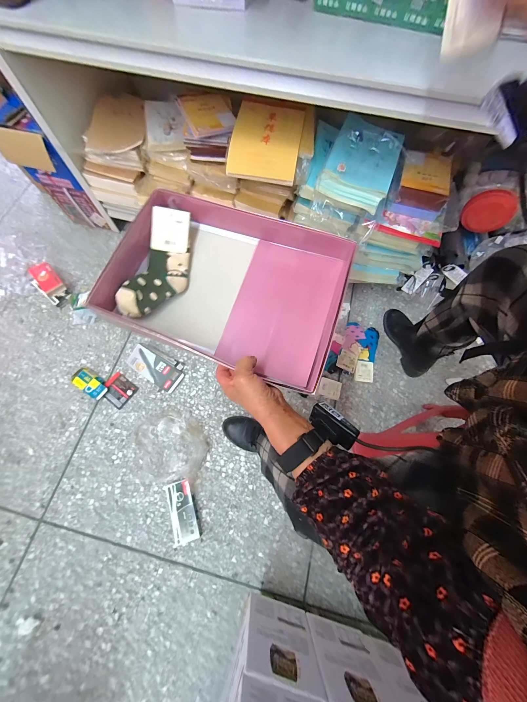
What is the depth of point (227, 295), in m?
0.38
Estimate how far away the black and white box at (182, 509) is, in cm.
74.1
